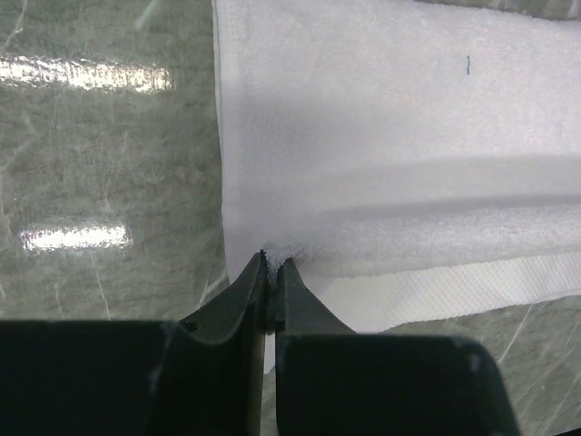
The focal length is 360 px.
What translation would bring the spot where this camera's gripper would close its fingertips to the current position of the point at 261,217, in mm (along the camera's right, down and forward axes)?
(-9, -19, 51)

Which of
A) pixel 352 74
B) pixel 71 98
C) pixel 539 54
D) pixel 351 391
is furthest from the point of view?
pixel 539 54

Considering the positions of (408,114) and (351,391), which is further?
(408,114)

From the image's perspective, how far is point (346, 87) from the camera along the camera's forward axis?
0.20m

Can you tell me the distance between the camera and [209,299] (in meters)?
0.22

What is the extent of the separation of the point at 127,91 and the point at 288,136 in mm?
85

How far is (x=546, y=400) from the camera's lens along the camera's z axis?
0.37 meters

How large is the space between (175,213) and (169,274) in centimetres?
3.8

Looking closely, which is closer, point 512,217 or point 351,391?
point 351,391

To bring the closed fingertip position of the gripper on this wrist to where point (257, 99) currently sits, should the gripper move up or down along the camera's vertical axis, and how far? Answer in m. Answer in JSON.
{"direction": "up", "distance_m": 0.081}

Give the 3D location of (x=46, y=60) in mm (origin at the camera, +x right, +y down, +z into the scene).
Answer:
(-114, -75, 166)

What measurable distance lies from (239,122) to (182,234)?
2.87 inches

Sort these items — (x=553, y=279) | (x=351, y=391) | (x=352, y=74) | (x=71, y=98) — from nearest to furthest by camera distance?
1. (x=351, y=391)
2. (x=71, y=98)
3. (x=352, y=74)
4. (x=553, y=279)

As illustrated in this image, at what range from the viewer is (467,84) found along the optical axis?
21.3 cm

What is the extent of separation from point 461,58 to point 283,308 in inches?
7.66

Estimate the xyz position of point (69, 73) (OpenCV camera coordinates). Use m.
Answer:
(-0.106, -0.071, 0.170)

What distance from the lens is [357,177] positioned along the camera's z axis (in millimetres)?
210

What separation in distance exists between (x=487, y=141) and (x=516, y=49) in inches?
2.20

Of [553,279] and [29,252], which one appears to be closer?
[29,252]

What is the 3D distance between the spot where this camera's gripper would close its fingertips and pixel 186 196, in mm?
81

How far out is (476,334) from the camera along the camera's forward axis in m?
0.31

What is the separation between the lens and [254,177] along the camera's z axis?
0.20 meters

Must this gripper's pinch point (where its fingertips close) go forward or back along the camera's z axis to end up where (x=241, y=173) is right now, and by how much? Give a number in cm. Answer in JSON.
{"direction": "forward", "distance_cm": 4.6}

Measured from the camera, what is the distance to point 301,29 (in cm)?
18.1

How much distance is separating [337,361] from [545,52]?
274mm

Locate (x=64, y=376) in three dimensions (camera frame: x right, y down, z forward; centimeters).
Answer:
(-2.0, 1.4, 3.1)

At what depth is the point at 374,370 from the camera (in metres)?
0.03
